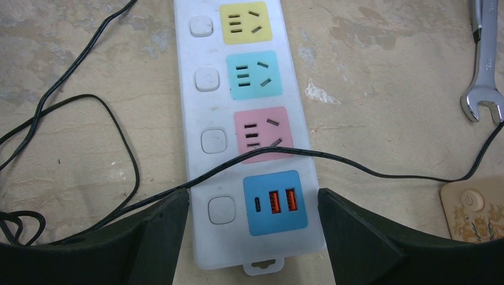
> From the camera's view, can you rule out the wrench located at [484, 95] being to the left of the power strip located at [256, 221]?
Yes.
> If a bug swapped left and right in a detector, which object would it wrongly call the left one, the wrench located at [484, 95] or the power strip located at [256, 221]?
The wrench.
